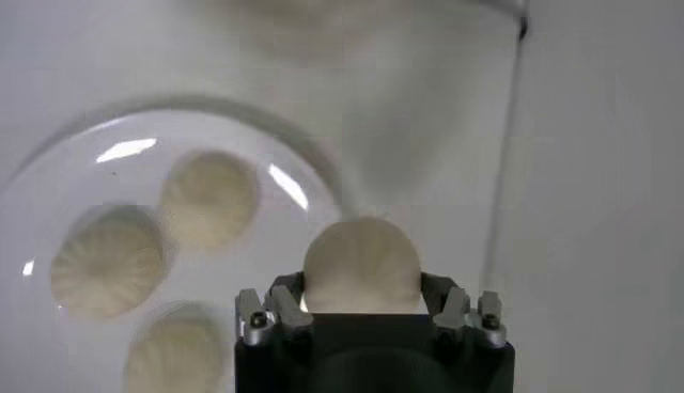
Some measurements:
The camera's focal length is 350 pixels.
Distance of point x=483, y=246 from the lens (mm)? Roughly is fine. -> approximately 471 mm
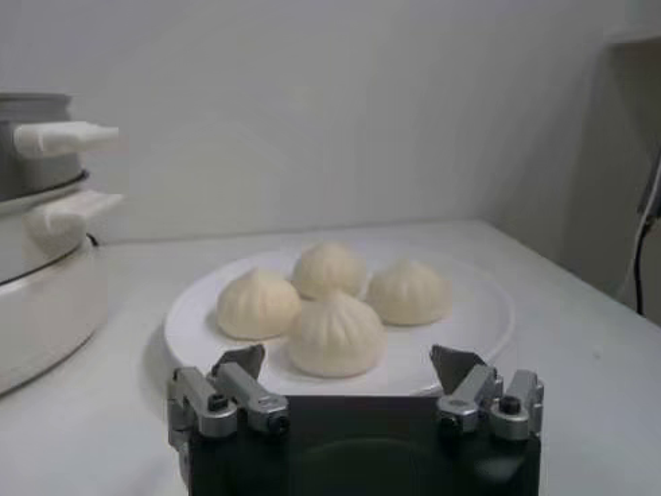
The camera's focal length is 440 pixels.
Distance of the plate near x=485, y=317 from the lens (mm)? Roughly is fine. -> approximately 394 mm
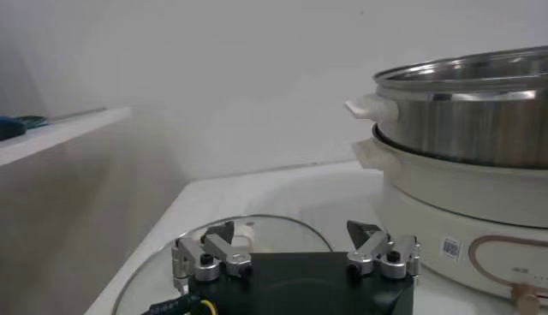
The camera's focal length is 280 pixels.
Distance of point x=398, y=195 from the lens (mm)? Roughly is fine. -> approximately 328 mm
